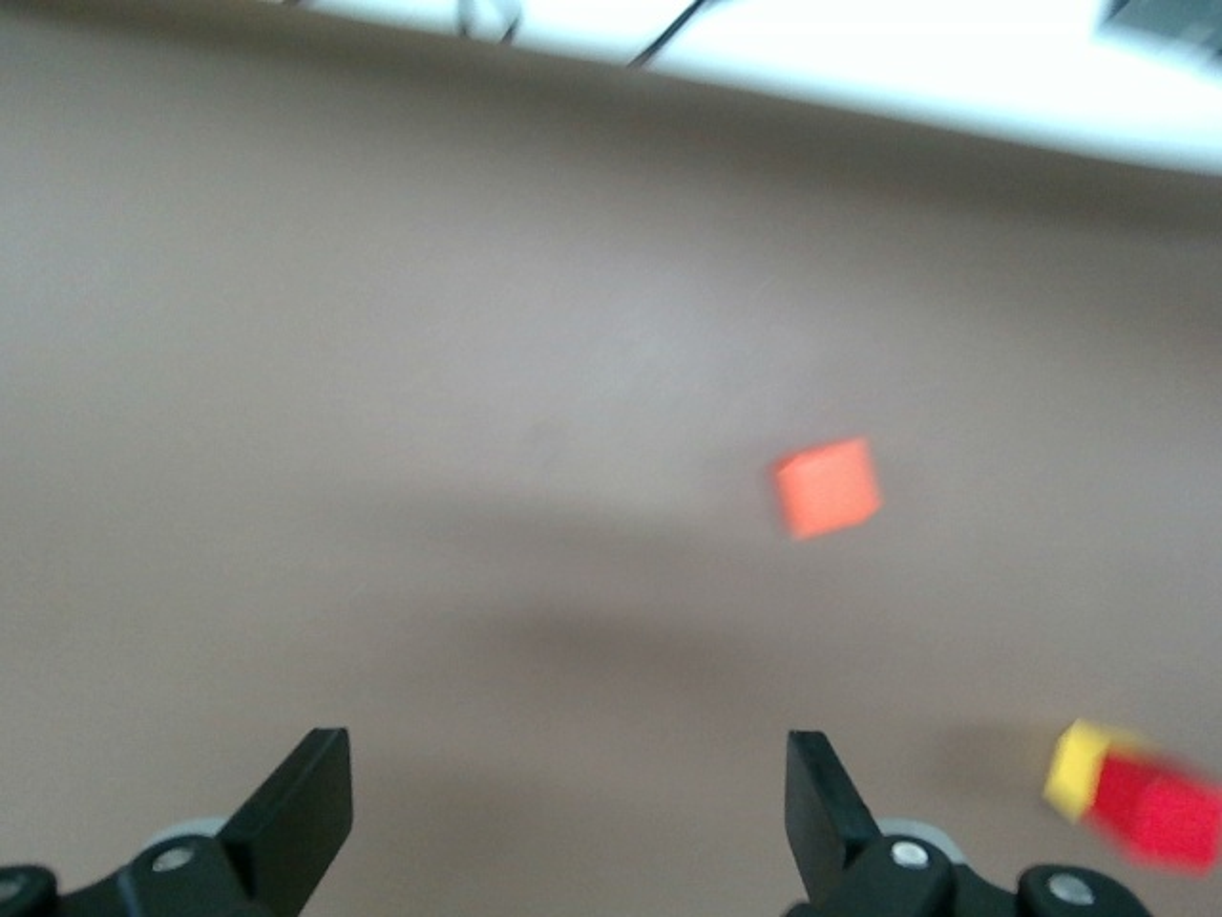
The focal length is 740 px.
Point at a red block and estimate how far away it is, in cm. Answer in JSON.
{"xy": [1158, 814], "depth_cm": 44.0}
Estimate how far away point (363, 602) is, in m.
0.539
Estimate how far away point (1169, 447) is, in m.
0.520
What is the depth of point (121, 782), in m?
0.552
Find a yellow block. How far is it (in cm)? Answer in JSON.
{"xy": [1077, 768], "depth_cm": 50.8}
